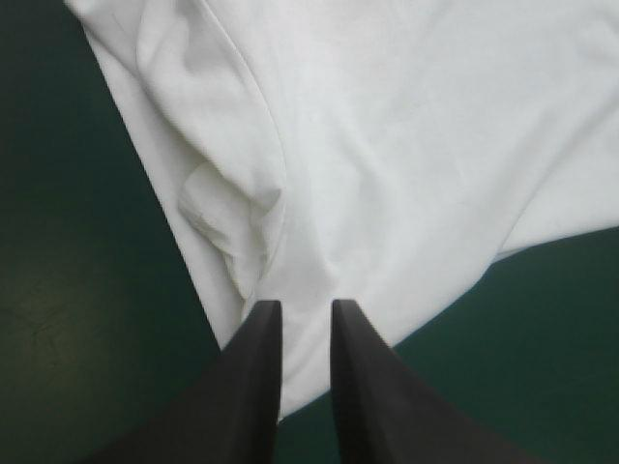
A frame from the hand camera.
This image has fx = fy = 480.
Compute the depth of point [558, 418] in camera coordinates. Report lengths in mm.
285mm.

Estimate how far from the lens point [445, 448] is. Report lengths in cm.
6.1cm.

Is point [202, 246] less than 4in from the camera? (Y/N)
N.

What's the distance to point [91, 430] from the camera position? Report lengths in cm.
24.9cm.

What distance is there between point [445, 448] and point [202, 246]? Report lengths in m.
0.205m.

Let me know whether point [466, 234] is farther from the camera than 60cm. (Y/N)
N.

